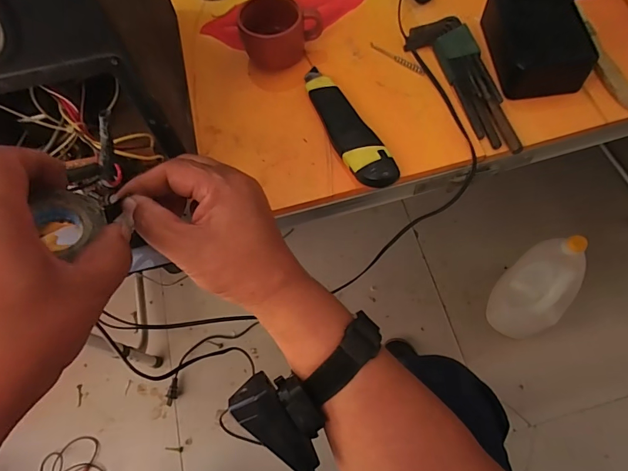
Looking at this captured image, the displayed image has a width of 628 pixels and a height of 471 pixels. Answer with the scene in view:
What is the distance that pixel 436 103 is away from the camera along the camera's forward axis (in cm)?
40.0

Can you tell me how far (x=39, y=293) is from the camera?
18.5cm

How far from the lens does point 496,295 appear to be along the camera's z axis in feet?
2.535

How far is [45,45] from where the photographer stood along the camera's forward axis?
0.831 ft

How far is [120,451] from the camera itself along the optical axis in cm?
78.1

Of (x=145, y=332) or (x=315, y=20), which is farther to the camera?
(x=145, y=332)

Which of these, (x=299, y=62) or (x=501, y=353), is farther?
(x=501, y=353)

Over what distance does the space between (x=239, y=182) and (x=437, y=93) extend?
25.0 cm

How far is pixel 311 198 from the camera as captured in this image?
36.6cm

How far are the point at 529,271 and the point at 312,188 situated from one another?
499 mm

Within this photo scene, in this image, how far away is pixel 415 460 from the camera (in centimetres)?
22.6

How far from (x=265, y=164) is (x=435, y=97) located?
185 millimetres

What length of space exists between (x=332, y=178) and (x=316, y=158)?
0.027 meters

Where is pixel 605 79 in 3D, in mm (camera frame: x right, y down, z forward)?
(288, -153, 382)

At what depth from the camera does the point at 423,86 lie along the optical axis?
412 mm

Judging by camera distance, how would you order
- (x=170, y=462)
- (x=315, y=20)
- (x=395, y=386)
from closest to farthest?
(x=395, y=386)
(x=315, y=20)
(x=170, y=462)

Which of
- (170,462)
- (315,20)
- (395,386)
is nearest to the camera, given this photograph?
(395,386)

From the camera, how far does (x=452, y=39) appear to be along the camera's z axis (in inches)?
16.26

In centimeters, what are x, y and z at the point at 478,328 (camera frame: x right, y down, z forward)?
(35.8, 20.3, 81.9)

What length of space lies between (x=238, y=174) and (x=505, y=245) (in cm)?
77.8

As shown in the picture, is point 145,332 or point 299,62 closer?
point 299,62

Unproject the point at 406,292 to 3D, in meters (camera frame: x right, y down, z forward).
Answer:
(0.203, 0.126, 0.835)

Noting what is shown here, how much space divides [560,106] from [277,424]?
0.396 metres
